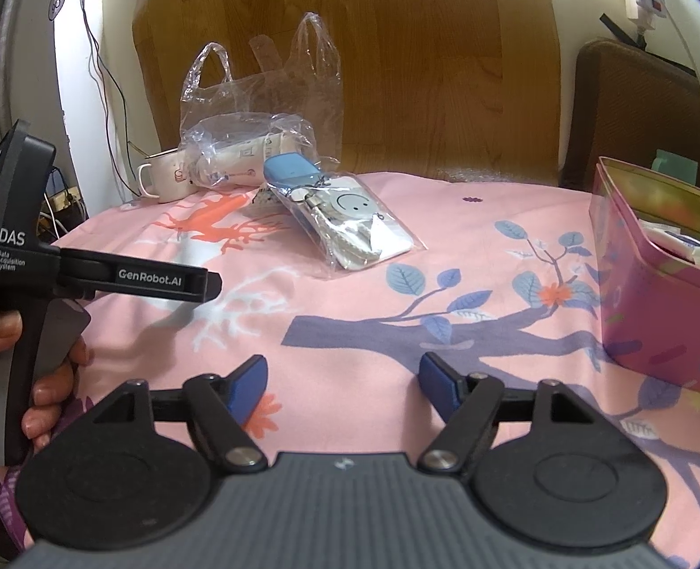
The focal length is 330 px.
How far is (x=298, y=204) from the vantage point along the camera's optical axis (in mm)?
284

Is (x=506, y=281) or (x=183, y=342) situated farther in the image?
(x=506, y=281)

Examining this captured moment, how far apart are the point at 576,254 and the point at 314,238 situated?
0.226m

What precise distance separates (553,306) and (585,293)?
33 mm

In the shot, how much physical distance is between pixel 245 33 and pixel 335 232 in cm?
45.4

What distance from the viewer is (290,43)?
415 mm

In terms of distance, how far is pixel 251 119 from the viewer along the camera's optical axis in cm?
46.2

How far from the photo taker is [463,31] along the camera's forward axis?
13.77 inches

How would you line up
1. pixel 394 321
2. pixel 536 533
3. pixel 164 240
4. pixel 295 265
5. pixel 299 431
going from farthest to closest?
1. pixel 164 240
2. pixel 295 265
3. pixel 394 321
4. pixel 299 431
5. pixel 536 533

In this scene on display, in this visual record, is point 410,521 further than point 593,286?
No

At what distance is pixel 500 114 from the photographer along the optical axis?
0.409 m

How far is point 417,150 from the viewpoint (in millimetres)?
483

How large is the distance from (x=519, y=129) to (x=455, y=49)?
0.494 feet

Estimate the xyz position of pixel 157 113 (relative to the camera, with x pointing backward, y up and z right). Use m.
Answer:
(-0.556, 0.365, -0.408)

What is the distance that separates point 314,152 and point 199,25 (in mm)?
358

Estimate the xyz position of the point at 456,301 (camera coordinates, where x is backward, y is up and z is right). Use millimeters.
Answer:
(-205, -11, 67)

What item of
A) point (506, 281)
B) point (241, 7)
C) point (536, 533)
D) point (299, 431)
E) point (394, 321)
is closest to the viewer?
point (536, 533)

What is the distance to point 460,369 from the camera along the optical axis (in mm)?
157

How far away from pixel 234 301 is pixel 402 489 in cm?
19.7

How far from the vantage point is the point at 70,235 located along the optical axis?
403 millimetres

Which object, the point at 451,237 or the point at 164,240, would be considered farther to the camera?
the point at 164,240

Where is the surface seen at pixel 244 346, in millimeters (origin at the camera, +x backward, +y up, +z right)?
(-183, -36, -60)

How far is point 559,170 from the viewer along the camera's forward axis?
0.425m
